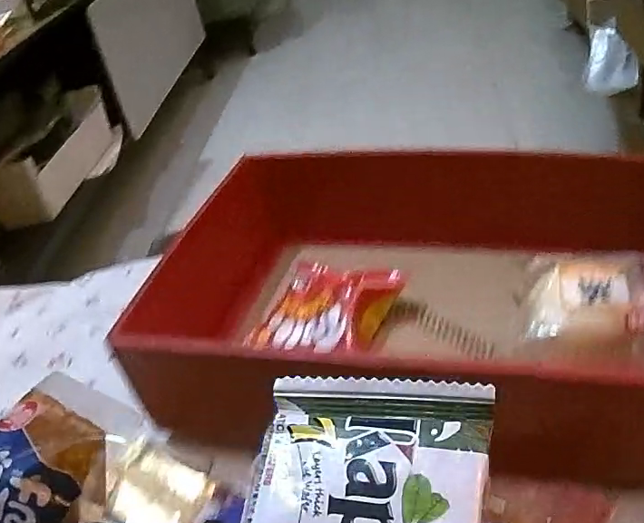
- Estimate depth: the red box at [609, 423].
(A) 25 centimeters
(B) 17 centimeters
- A
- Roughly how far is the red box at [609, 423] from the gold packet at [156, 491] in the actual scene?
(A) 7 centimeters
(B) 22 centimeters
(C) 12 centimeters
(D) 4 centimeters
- B
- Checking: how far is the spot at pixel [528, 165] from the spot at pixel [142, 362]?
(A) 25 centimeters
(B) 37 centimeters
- A
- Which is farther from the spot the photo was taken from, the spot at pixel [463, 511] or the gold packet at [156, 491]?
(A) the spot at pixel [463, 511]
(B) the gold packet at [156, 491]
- B
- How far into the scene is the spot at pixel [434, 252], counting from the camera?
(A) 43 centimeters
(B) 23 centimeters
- A
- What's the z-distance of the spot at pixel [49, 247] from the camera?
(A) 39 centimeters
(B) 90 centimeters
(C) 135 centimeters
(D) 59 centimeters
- B
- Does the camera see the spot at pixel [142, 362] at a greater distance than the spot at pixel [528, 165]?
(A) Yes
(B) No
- B
